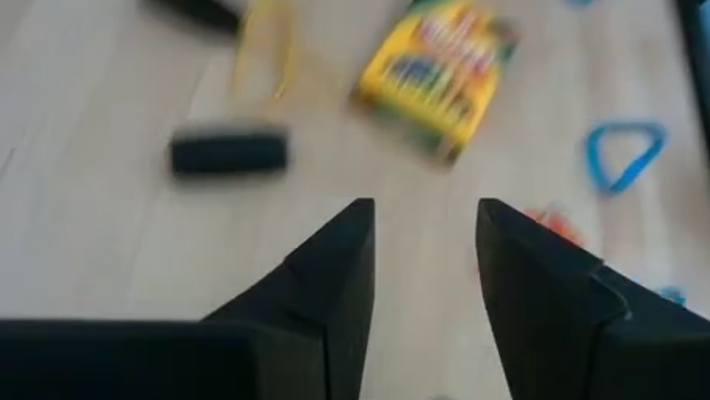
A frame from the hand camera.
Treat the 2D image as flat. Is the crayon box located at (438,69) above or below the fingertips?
above

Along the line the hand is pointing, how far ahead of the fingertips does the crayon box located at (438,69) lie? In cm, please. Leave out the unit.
19.8

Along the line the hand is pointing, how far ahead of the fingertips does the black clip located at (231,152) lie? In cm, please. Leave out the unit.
12.0

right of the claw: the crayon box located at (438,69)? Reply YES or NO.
YES

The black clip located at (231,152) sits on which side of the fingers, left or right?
left

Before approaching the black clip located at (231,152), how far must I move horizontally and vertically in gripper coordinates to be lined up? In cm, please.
7.8 to the left / 3.3 down

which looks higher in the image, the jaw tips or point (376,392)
the jaw tips

